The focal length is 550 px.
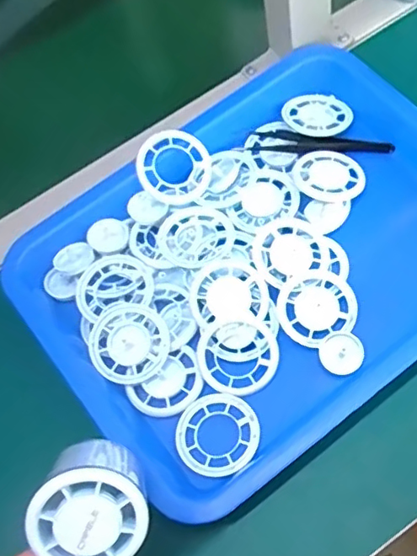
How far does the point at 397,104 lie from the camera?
0.47 metres

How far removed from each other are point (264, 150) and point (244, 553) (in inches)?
12.57

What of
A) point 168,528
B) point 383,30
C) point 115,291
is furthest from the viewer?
point 383,30

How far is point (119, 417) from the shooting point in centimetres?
38.6

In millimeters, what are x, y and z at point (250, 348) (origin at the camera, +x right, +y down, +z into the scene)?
(31, 51, 399)

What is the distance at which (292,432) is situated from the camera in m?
0.37

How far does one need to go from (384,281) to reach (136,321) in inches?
7.34

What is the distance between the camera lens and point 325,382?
1.246ft

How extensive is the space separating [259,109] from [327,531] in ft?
1.12

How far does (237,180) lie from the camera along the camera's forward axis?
462mm

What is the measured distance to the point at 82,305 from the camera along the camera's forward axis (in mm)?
437

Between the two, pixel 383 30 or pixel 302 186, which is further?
pixel 383 30

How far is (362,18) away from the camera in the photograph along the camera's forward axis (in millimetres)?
547

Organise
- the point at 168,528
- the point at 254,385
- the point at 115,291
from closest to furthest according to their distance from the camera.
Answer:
the point at 168,528 < the point at 254,385 < the point at 115,291

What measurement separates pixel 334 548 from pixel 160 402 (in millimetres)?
158

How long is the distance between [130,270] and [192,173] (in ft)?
0.31

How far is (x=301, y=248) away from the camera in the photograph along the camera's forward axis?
42.5cm

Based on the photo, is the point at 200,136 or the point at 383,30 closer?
the point at 200,136

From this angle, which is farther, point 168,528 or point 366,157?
point 366,157

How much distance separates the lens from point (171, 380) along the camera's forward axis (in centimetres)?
40.1

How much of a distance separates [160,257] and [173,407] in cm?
11.8

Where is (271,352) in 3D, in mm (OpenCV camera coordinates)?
(45, 53, 393)

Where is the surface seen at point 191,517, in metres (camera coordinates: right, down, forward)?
(-0.012, 0.151, 0.336)
